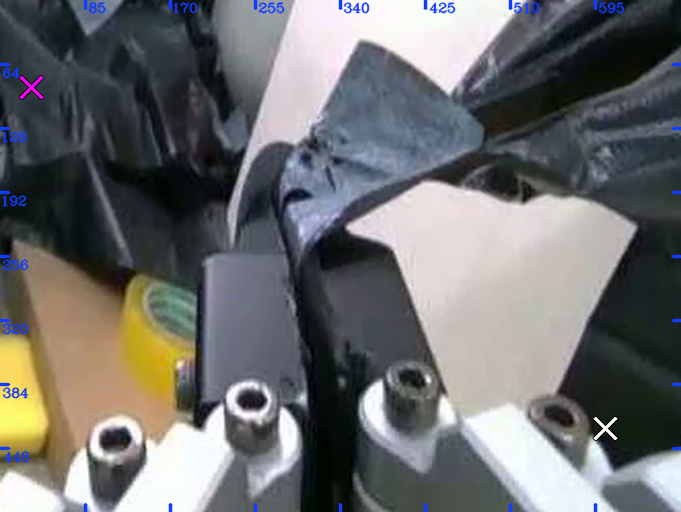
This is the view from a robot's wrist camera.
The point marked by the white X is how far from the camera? The estimated depth of the point marked by the white X from the camera is 45.4 centimeters.
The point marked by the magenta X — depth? The point marked by the magenta X is at a depth of 77.3 centimeters.
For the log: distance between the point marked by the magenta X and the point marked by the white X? The distance separating the point marked by the magenta X and the point marked by the white X is roughly 67.3 centimeters.
